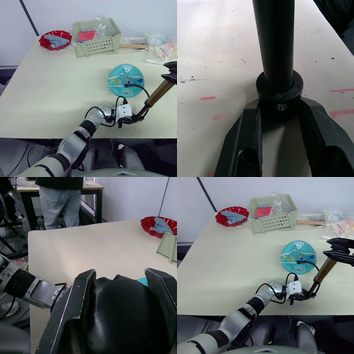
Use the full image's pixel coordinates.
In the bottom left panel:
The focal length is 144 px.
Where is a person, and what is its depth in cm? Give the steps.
Location: (60, 195)
Edge pixels: (41, 203), (79, 203)
Span in the image = 79 - 41 = 38 px
Physical span: about 31.5 cm
Distance from the camera = focal length * physical span / span in the image = 144 * 31.5 / 38 = 119.4 cm
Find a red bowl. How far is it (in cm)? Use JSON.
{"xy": [162, 227], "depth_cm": 75.3}
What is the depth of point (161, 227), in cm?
75.6
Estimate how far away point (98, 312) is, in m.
0.068
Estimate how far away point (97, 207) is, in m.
1.455
